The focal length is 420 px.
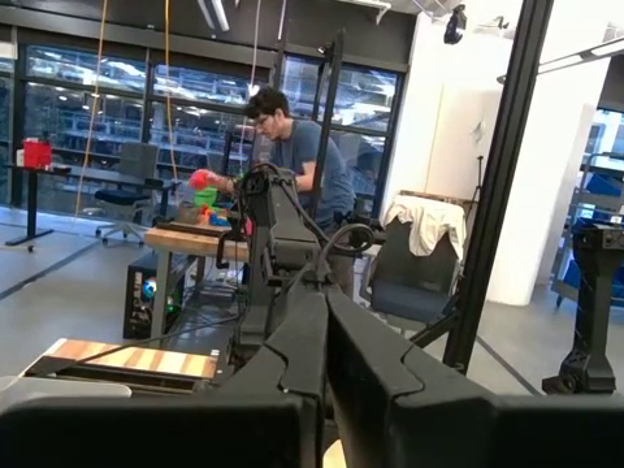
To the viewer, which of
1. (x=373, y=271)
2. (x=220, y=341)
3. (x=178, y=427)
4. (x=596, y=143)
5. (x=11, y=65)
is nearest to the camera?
(x=178, y=427)

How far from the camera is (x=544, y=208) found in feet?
14.020

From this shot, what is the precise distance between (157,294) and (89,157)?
125.19 inches

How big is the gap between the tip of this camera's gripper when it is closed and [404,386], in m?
0.049

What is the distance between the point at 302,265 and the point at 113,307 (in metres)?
2.835

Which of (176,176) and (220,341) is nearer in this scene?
(220,341)

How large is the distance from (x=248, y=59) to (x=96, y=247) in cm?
252.1

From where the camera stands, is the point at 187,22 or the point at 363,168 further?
the point at 363,168

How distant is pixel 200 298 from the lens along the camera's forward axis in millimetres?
2814

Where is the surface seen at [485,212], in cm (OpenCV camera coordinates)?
(28.3, -3.5, 70.1)

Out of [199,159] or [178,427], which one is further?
[199,159]

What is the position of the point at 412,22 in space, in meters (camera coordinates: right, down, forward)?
(1.105, -2.326, 4.688)

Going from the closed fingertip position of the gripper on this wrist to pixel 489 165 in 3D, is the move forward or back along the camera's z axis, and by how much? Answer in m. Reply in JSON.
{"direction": "forward", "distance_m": 0.586}

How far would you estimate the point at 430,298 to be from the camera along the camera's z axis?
255.0 centimetres

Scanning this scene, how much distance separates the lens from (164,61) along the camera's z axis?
437.3 cm

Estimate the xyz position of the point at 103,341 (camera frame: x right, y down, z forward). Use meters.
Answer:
(-1.262, 0.648, 2.468)

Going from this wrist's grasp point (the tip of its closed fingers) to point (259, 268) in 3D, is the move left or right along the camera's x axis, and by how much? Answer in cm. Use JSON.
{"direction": "left", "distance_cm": 9.6}

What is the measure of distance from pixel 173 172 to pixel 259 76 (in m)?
1.390

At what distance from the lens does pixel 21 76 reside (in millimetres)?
4276

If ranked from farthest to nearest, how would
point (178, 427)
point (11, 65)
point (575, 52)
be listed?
point (11, 65), point (575, 52), point (178, 427)

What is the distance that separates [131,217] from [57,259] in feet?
3.377

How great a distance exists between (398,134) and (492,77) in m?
1.160

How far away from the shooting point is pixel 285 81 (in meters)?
4.610

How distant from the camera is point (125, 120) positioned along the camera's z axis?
4.426 meters

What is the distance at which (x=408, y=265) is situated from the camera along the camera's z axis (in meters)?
2.618

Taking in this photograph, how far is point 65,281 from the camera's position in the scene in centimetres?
323.8

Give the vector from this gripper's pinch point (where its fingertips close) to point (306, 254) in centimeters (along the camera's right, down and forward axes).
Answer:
(-1.2, 0.5, 41.0)
